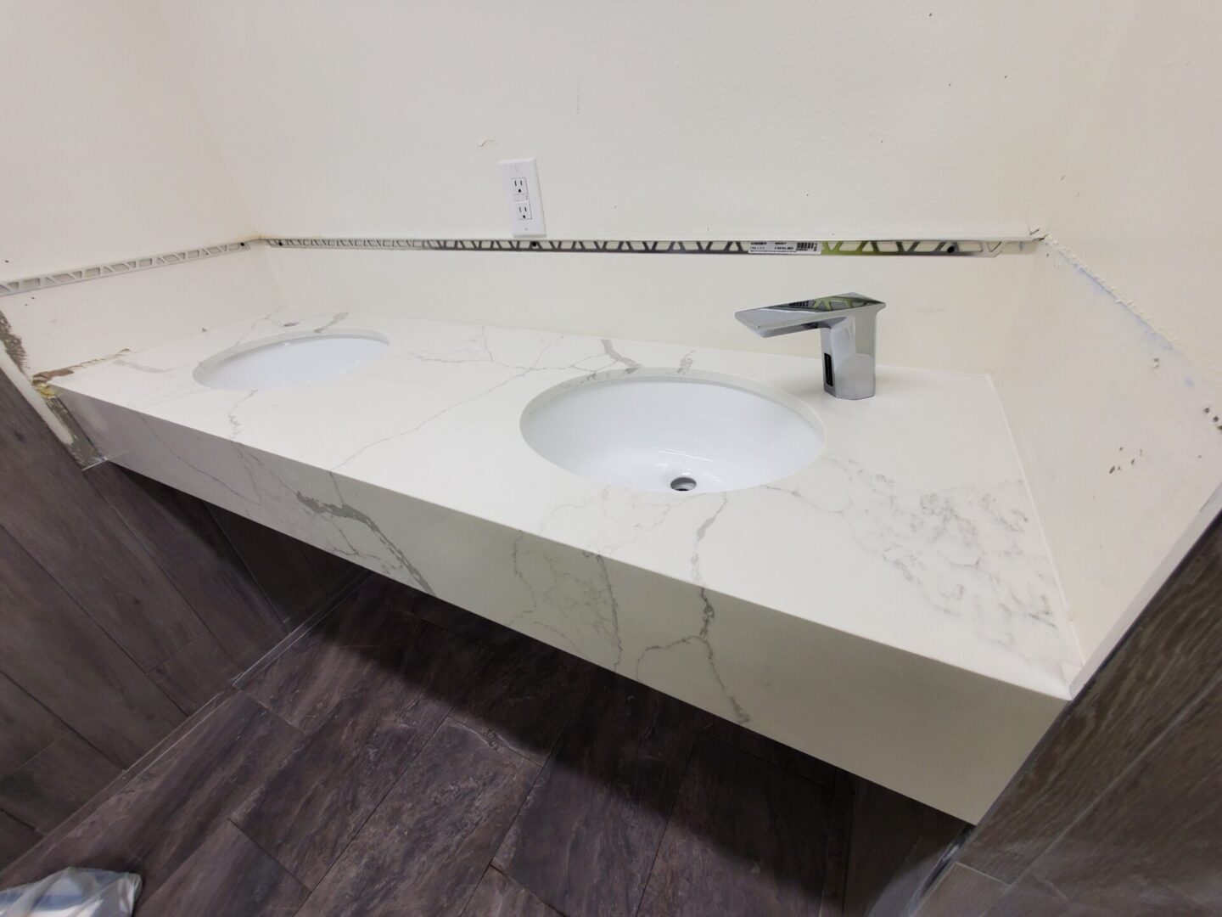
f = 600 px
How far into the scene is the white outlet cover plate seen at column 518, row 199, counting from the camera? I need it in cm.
roughly 95.8 cm
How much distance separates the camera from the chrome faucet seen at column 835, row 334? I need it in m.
roughly 0.766 m
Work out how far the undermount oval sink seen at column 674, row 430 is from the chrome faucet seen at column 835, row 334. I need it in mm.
roughly 274 mm
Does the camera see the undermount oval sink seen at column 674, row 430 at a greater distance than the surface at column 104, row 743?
nope
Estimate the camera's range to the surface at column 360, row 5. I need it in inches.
roughly 36.6 in
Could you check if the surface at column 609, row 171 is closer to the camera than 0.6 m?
nope
